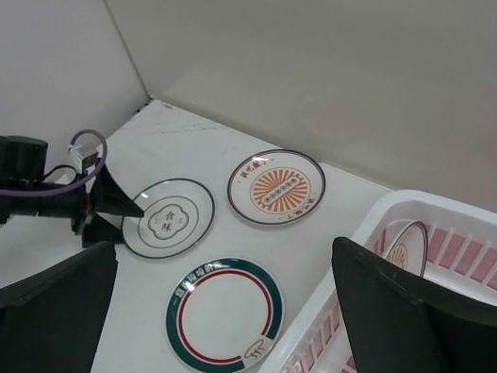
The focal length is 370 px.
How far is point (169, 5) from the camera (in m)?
0.674
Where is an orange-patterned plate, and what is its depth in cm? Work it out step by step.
Location: (277, 186)
Endpoints: (227, 186), (324, 186)
Size in the image = 324 - 227 = 97 px
Real size: about 17.7 cm
Distance = focal length * real size / size in the image = 370 * 17.7 / 97 = 67.5 cm
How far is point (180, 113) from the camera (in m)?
0.889
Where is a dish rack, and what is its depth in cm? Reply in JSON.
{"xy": [481, 250], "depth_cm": 44.5}
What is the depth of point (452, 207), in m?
0.431
